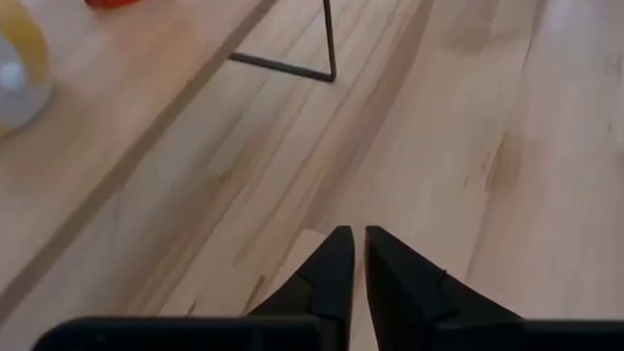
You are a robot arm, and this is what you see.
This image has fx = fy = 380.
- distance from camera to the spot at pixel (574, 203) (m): 0.30
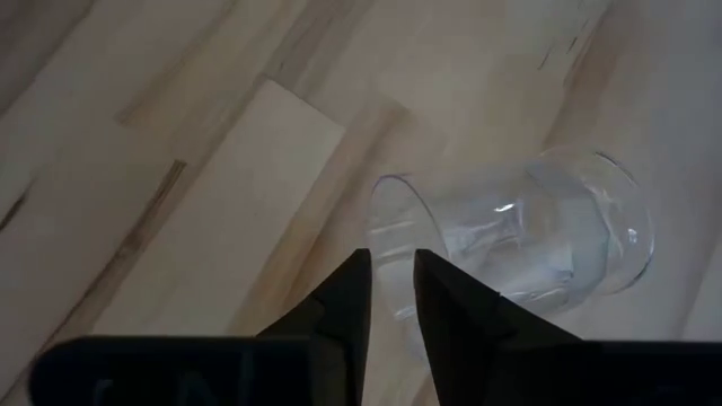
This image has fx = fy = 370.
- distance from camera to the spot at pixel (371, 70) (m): 0.18
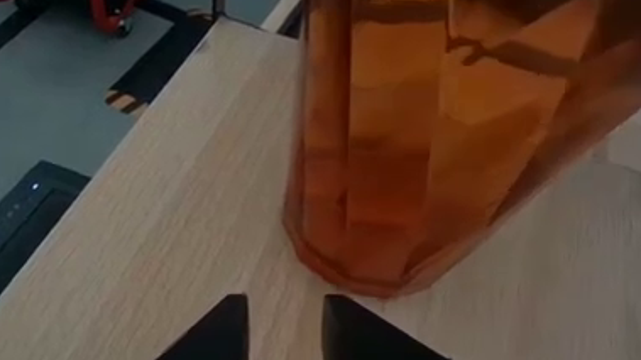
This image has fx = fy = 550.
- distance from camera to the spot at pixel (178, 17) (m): 1.78
